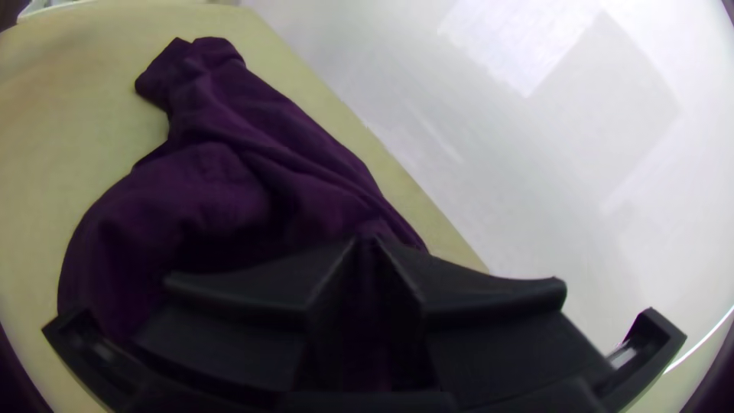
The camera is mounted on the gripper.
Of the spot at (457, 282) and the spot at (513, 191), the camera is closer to the spot at (457, 282).
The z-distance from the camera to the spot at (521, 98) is 0.377 meters.
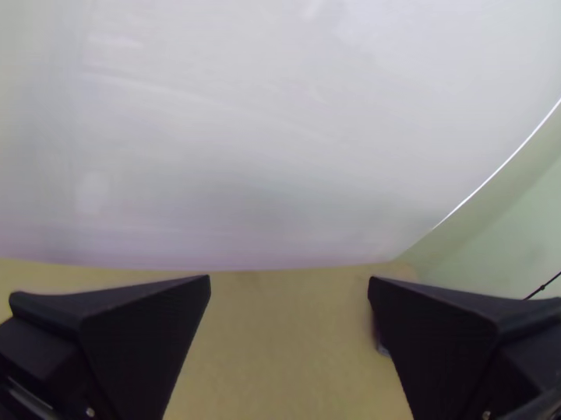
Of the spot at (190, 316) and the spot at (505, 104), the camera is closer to the spot at (190, 316).
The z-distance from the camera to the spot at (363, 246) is 0.910 meters.
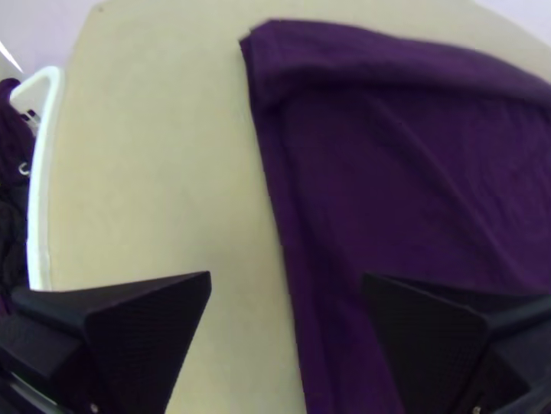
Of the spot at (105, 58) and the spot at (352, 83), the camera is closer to the spot at (352, 83).
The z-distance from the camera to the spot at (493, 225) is 0.188 meters.
